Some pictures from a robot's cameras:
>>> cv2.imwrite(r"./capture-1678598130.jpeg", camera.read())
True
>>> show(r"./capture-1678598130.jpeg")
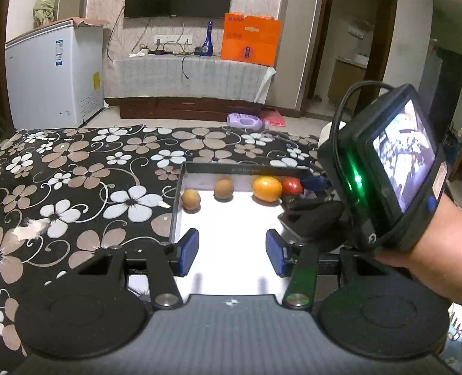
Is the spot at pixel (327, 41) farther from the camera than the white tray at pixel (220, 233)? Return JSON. {"result": true}
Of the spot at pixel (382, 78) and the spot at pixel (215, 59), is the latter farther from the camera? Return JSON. {"result": false}
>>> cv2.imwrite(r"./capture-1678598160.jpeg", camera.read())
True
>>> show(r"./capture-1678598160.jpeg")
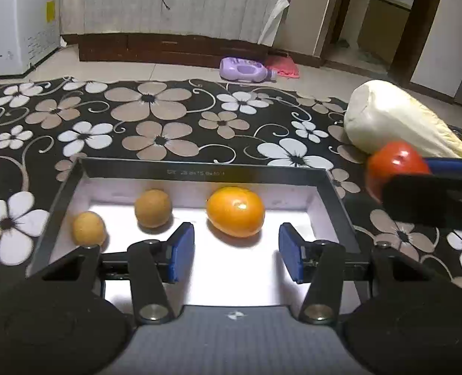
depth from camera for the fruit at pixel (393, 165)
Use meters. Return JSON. {"result_m": 0.10}
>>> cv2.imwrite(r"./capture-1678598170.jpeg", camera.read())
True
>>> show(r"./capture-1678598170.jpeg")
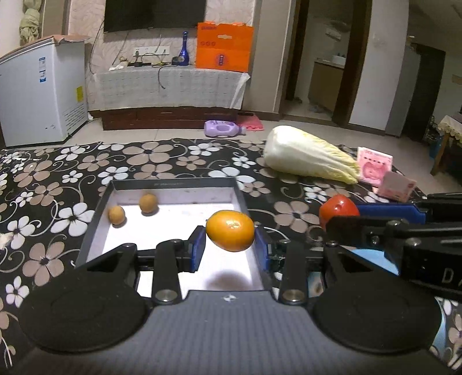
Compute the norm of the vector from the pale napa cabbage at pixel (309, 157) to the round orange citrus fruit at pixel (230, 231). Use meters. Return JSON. {"result_m": 0.27}
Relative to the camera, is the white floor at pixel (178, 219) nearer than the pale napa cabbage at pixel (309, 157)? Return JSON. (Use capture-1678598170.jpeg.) {"result": true}
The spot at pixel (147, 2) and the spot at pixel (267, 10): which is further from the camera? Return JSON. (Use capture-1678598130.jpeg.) {"result": "spot at pixel (267, 10)"}
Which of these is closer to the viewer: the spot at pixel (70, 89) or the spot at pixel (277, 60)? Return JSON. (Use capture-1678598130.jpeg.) {"result": "spot at pixel (70, 89)"}
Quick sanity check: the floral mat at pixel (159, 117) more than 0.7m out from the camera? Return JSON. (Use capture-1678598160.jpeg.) {"result": false}
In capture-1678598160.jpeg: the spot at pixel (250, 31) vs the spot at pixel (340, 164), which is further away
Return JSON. {"result": "spot at pixel (250, 31)"}
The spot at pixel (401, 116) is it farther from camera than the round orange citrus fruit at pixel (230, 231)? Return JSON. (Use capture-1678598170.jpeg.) {"result": true}
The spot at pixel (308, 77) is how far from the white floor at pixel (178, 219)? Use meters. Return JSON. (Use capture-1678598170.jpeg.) {"result_m": 3.62}
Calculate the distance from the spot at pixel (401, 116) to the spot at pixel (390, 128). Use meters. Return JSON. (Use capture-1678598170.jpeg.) {"result_m": 0.32}
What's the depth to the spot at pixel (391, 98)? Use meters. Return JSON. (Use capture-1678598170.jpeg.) {"result_m": 2.28}
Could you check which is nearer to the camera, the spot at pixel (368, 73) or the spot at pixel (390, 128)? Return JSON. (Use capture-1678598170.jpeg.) {"result": "spot at pixel (368, 73)"}
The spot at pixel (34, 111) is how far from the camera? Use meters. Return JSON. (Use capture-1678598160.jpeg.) {"result_m": 0.26}
